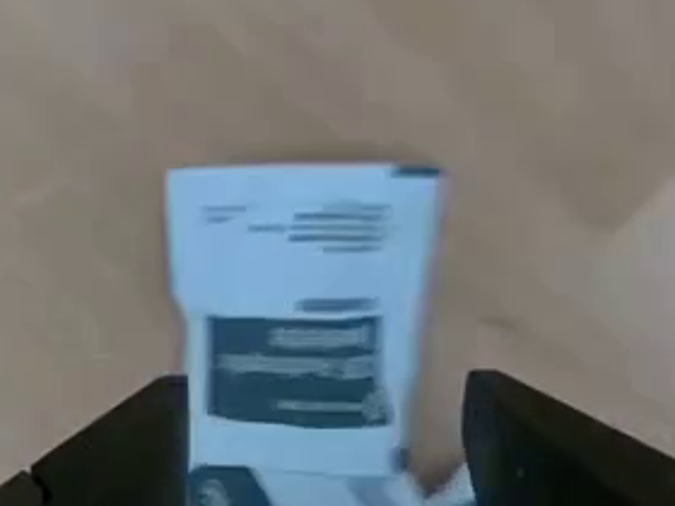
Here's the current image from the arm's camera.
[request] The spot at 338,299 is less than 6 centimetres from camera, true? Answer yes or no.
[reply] No.
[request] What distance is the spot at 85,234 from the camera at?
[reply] About 13.4 centimetres.
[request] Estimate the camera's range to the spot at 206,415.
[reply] About 12.9 centimetres.
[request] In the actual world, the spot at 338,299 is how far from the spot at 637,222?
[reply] About 5.5 centimetres.
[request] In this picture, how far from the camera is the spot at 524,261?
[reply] About 14.0 centimetres.
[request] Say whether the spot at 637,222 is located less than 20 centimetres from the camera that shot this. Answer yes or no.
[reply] Yes.
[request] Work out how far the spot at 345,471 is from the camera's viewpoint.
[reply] About 13.1 centimetres.
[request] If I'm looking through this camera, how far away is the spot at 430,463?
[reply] About 14.7 centimetres.
